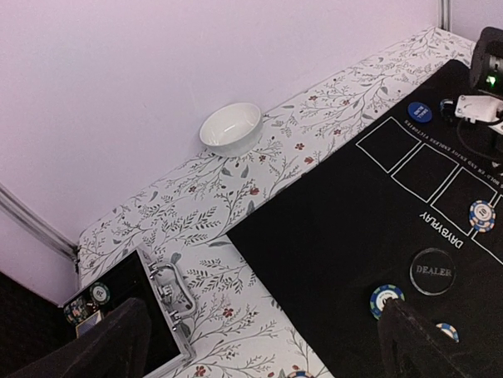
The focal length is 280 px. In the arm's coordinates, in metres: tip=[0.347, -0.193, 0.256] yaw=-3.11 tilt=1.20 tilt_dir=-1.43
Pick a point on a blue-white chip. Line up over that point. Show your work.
Blue-white chip: pixel (385, 292)
Where the gripper would land: (324, 360)
Gap right in the picture ≈ 0.079 m
Gap up in the picture ≈ 0.067 m
Picture right, in the arm's axes = (cos(yaw), sin(yaw)) = (cos(-3.11), sin(-3.11)) = (-1.000, -0.032)
Picture up, in the arm's axes = (-sin(yaw), cos(yaw)) = (0.032, -1.000)
Move = gap right · picture right + gap up · picture up = 0.079 · (-1.000, -0.032) + 0.067 · (0.032, -1.000) = (-0.077, -0.070) m
New position = tip + move = (0.347, -0.193) + (-0.077, -0.070) = (0.270, -0.263) m
Distance to move = √((-0.077)² + (-0.070)²) = 0.104 m
Lined up already (within 0.02 m)? 0.104 ≥ 0.02, so no
